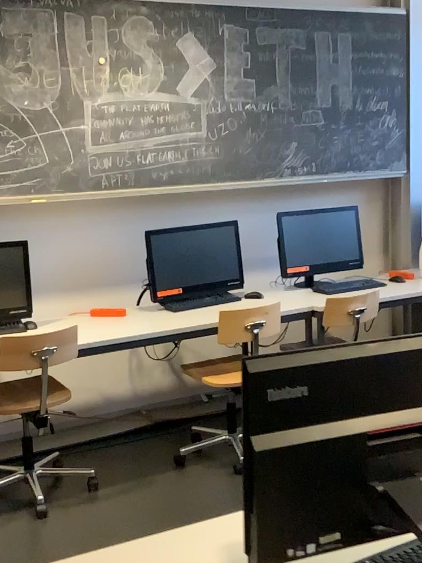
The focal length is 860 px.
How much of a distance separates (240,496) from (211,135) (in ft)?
11.8

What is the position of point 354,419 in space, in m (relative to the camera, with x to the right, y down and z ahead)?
(0.26, 0.25, 1.57)

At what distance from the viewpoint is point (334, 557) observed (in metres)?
1.66

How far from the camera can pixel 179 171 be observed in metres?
4.83

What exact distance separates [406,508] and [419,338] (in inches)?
12.6

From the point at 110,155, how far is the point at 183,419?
5.04ft

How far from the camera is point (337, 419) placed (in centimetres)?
156

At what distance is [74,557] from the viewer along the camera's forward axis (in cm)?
179

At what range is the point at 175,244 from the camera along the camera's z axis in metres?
4.71

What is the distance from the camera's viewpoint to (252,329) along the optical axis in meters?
4.20

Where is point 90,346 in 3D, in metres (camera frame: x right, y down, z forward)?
(-0.57, 0.31, 4.10)

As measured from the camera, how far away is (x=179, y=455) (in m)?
4.50

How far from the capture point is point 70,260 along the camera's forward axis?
15.9 feet

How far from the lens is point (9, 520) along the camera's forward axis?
3743mm

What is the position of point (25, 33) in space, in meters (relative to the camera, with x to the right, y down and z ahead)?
(-0.92, -1.23, 4.33)
